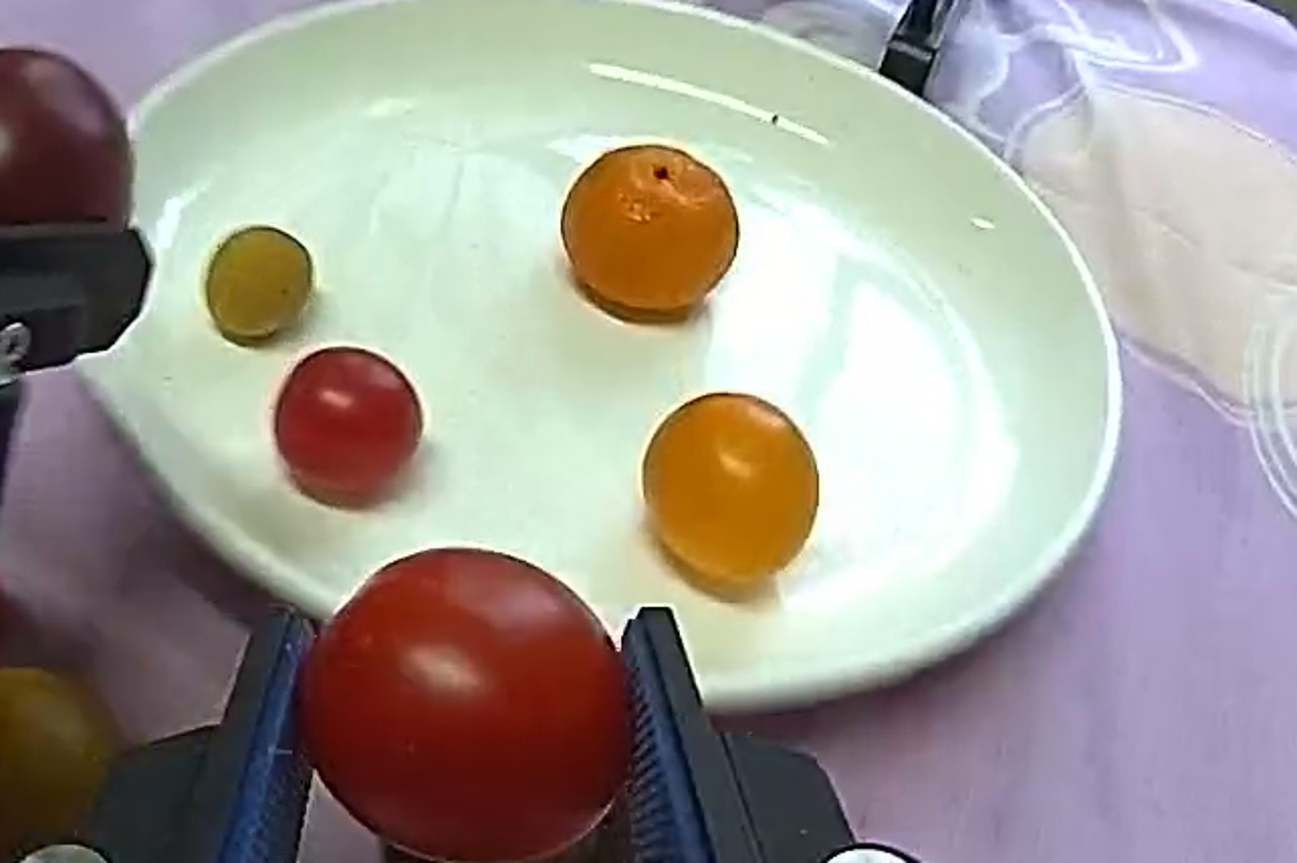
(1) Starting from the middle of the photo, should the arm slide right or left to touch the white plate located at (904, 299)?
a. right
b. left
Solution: a
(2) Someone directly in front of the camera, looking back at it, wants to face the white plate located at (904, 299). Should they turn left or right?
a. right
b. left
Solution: b
